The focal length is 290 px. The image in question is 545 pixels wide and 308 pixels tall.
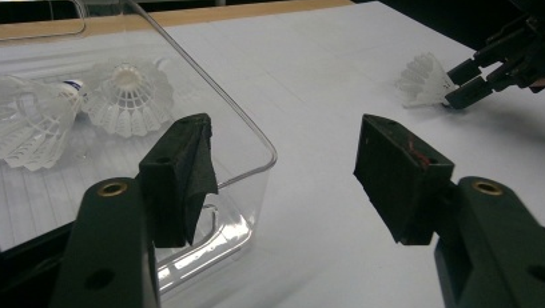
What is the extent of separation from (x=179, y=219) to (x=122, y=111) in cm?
20.1

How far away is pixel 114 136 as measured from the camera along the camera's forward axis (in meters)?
0.233

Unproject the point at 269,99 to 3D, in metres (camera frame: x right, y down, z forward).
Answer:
(-0.003, -0.058, 0.309)

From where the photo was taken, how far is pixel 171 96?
0.762 feet

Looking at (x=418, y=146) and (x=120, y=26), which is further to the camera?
(x=120, y=26)

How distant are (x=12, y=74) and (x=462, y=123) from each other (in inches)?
18.74

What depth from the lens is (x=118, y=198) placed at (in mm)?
68

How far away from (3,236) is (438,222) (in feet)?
0.723

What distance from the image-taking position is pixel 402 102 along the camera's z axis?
0.349m

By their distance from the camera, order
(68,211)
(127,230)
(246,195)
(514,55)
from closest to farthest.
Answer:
(127,230) < (246,195) < (68,211) < (514,55)

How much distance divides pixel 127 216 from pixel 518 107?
491mm

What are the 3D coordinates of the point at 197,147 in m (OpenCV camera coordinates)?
(-0.024, -0.002, 0.092)

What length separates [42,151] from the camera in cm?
21.0

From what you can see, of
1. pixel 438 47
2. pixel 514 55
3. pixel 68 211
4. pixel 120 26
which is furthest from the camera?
pixel 438 47

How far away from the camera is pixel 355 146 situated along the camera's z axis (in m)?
0.279

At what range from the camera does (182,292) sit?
0.522 ft

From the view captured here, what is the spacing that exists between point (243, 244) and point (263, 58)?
264 millimetres

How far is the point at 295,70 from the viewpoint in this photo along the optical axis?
364 millimetres

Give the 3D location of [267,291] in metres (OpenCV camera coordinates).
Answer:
(-0.003, 0.081, 0.168)

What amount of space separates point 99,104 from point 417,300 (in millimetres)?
270

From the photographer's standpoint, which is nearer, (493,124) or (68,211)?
(68,211)

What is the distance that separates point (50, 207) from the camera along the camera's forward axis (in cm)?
18.2

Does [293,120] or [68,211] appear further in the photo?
[293,120]
